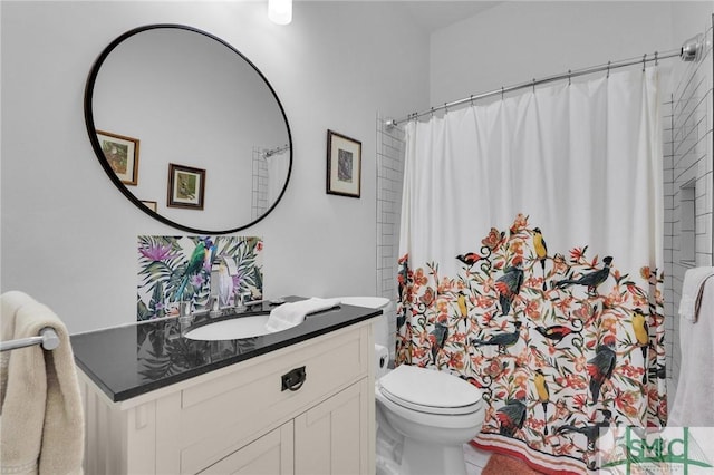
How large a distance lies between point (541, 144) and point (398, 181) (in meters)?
0.92

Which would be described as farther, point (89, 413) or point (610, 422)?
point (610, 422)

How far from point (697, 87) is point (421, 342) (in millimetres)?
1761

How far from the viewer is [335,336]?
42.0 inches

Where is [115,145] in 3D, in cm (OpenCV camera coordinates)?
(-74, -28, 104)

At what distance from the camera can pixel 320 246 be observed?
1.71 meters

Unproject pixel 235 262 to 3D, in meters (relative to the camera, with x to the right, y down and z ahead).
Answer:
(-0.48, 0.10, 1.34)

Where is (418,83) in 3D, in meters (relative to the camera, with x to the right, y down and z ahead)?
(0.46, -1.16, 2.52)

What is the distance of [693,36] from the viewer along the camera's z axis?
4.83 ft

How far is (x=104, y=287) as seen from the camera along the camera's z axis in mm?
1009

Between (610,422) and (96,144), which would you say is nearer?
(96,144)

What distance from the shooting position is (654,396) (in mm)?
1461

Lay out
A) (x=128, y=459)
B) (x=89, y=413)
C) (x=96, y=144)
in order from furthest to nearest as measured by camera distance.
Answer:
(x=96, y=144) → (x=89, y=413) → (x=128, y=459)

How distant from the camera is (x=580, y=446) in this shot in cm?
157

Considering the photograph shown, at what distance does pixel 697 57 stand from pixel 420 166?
1255mm

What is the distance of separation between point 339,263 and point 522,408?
3.91ft

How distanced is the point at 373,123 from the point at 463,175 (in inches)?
25.0

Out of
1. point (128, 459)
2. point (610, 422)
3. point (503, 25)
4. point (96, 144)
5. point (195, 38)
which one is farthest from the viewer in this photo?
point (503, 25)

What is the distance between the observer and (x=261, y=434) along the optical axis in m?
0.85

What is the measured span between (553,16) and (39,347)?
2.88 m

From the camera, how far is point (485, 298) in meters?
1.81

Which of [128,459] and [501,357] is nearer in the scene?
[128,459]

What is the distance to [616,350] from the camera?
1.50 meters
